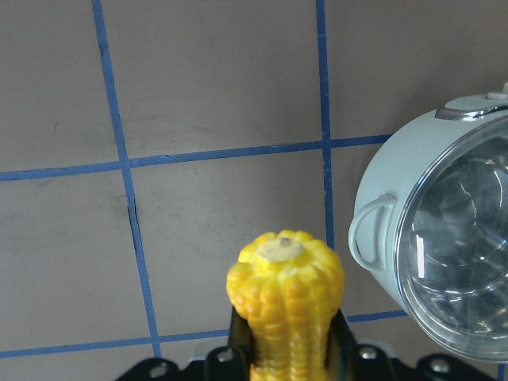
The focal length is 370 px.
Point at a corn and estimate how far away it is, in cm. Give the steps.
Location: (284, 283)
Endpoints: (233, 305), (339, 305)
Size in the image = 339 - 233 = 106 px
Physical size ≈ 3.9 cm
Depth = focal length * physical size / size in the image = 370 * 3.9 / 106 = 13.6 cm
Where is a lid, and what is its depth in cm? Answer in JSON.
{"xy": [452, 229], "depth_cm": 42.0}
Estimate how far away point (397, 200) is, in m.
0.33
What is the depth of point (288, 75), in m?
0.42
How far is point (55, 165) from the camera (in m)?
0.43
